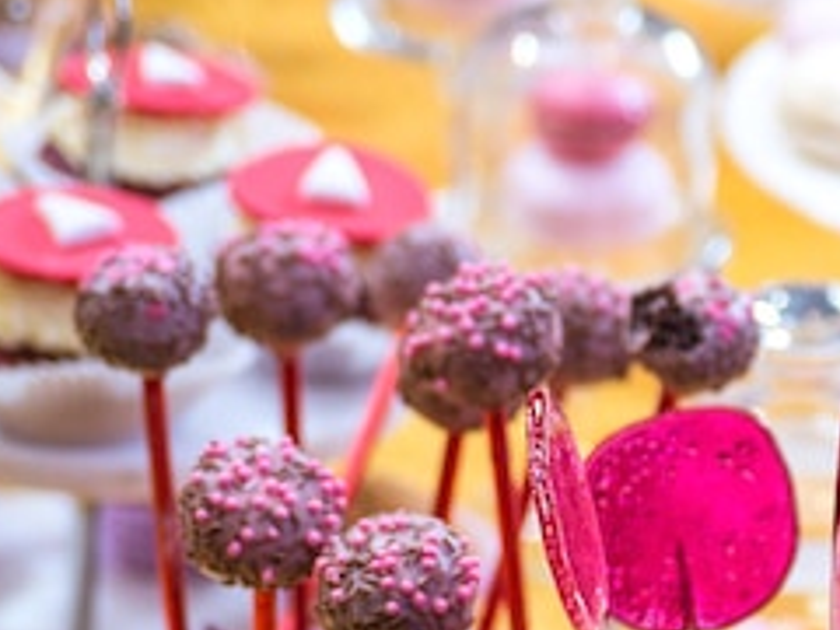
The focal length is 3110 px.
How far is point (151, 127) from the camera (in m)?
1.420
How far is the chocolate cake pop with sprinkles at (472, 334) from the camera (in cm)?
96.7
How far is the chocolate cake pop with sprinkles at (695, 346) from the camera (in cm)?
106.5
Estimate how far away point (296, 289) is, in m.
1.074
